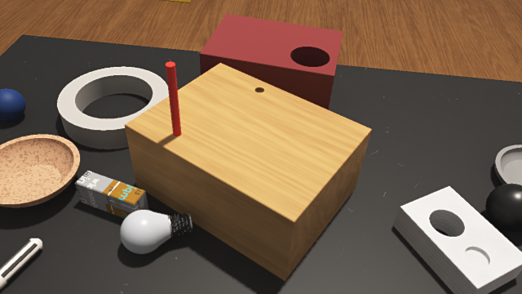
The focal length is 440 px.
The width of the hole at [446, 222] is 2.7 cm.
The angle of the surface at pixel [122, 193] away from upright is 90 deg.
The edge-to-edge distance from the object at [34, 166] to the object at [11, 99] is 5.2 cm.
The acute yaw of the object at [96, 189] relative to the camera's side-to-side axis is 21 deg.
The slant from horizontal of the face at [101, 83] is 90 deg.
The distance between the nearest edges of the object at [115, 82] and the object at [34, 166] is 1.9 cm.
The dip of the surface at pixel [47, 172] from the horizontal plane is 0 deg.
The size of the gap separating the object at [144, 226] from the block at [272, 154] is 0.5 cm.
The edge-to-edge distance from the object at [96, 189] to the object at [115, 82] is 5.2 cm.
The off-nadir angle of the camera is 48 deg.
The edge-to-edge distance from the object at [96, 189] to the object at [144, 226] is 0.6 cm.
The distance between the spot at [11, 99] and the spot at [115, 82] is 10.2 cm.
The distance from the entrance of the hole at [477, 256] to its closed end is 0.3 cm.
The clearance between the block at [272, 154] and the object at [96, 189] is 1.3 cm.
